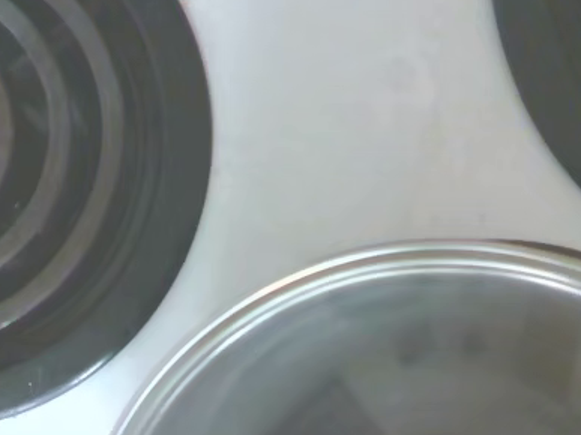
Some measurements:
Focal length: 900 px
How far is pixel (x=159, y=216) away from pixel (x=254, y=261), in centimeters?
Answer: 3.4
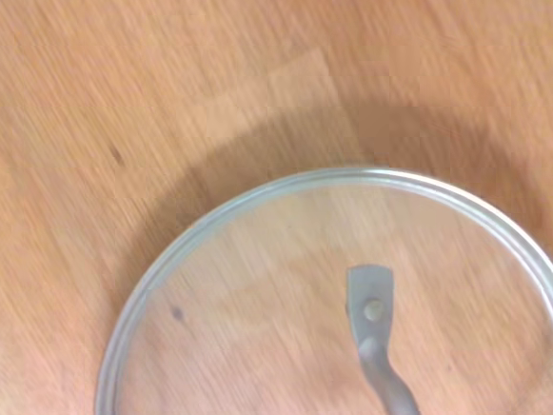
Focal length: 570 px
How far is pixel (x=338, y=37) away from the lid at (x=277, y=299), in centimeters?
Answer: 8.6
